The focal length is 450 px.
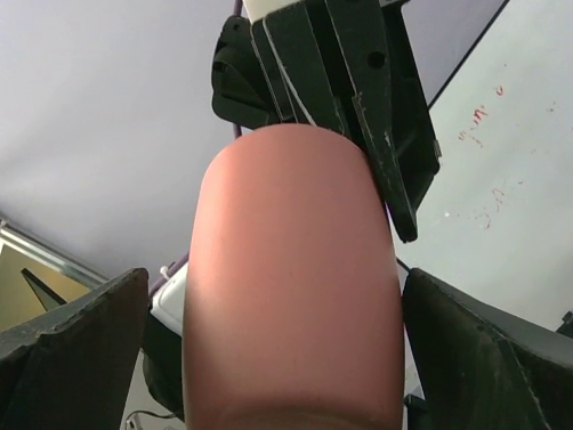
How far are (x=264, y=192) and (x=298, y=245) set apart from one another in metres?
0.024

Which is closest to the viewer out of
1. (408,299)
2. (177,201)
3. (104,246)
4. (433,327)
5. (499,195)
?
(433,327)

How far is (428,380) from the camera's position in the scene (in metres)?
0.122

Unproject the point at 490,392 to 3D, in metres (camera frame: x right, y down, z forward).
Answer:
(0.040, 0.035, 0.087)

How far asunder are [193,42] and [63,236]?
0.443m

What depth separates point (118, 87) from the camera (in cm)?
71.1

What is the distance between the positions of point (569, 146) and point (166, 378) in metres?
0.520

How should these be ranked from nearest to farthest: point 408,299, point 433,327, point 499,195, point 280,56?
point 433,327 → point 408,299 → point 280,56 → point 499,195

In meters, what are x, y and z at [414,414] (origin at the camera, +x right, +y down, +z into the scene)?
(0.142, 0.221, 0.493)

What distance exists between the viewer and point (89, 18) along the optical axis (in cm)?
67.7

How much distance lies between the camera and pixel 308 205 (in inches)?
5.30

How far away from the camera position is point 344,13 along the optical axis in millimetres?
195

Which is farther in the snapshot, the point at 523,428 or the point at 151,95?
the point at 151,95

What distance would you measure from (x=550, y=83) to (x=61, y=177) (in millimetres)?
766

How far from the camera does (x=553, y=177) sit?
1.744 feet

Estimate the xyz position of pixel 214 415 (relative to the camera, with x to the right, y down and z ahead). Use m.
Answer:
(-0.017, 0.046, 0.101)

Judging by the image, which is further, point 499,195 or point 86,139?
point 86,139

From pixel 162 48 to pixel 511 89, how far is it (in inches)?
19.51

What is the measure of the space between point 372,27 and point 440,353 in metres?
0.139

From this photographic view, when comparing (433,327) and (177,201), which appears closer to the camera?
(433,327)

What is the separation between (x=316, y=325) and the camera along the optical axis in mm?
107

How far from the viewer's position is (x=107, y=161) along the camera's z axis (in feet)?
2.504

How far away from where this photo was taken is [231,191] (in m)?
0.146
